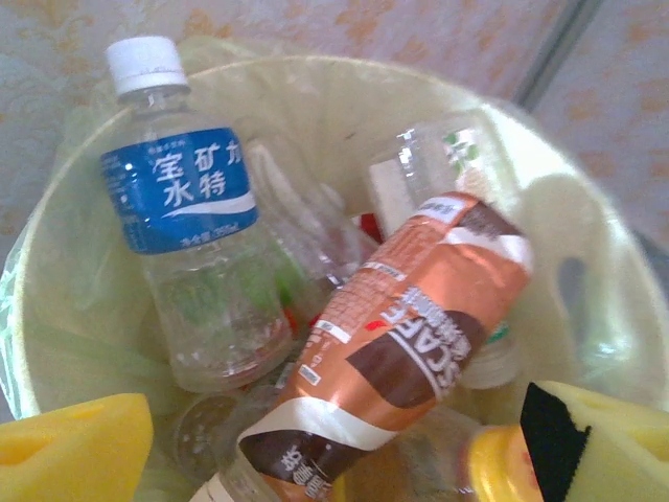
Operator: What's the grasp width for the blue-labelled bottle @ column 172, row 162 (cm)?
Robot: Probably around 5.8 cm.
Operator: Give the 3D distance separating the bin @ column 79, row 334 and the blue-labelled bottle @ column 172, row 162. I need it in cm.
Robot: Somewhere around 8.0 cm.
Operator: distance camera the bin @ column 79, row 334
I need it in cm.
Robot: Roughly 16.8 cm.
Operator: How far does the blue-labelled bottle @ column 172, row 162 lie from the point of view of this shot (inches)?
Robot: Depth: 6.5 in.
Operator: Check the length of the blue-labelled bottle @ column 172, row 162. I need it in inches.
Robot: Best guess, 6.2 in.
